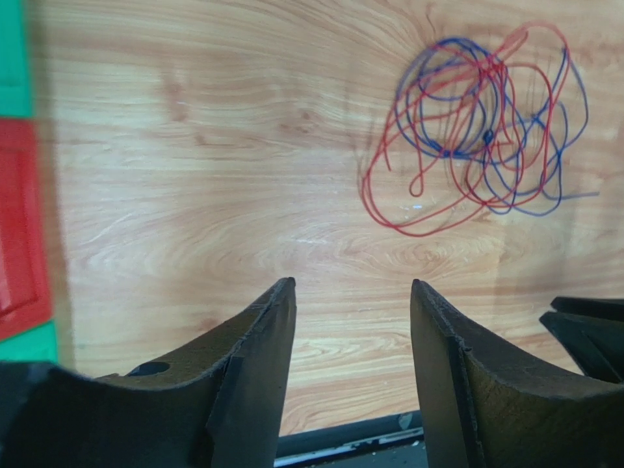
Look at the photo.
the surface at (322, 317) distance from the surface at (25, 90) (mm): 254
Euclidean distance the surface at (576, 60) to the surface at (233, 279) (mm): 376
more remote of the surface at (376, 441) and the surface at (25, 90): surface at (376, 441)
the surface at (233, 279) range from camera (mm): 336
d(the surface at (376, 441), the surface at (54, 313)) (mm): 317
